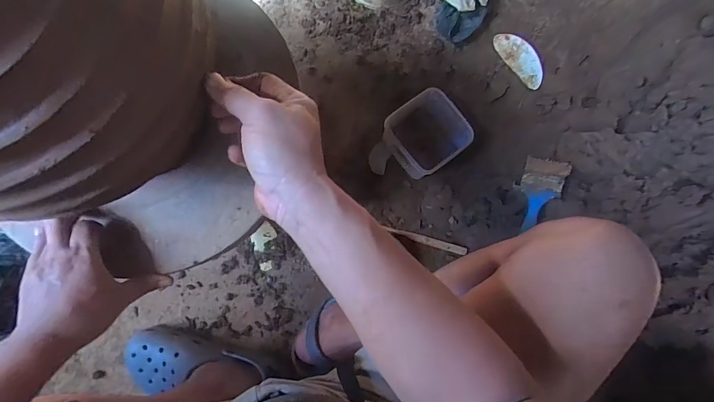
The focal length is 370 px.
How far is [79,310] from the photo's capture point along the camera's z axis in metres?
0.373

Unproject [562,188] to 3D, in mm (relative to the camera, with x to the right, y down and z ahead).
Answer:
(375, -23, 684)

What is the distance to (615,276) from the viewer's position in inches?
14.12

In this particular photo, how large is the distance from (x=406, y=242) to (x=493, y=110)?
1.113 feet

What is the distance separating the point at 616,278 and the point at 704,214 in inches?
17.32

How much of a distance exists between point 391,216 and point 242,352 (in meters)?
0.366

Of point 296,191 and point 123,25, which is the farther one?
point 296,191

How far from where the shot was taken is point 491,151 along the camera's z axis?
0.772 m

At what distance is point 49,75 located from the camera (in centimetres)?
20.1

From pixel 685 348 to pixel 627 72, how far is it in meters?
0.568

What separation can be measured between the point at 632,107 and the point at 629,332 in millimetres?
566

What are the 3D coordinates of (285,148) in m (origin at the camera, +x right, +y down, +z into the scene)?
(-0.054, -0.040, 0.286)

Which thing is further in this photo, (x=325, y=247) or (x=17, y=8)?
(x=325, y=247)

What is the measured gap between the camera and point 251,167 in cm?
29.3

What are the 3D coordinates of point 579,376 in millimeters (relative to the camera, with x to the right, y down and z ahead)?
(212, 167, 356)

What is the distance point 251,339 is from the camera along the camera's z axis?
69.2cm

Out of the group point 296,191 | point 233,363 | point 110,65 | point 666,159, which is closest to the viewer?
point 110,65

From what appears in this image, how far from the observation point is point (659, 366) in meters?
0.709

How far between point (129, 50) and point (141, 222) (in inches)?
10.80

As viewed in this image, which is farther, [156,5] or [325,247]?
[325,247]

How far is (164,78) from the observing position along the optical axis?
0.260 metres

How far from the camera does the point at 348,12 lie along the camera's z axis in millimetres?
770

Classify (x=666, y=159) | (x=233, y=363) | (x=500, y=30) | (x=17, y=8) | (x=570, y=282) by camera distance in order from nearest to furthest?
1. (x=17, y=8)
2. (x=570, y=282)
3. (x=233, y=363)
4. (x=666, y=159)
5. (x=500, y=30)
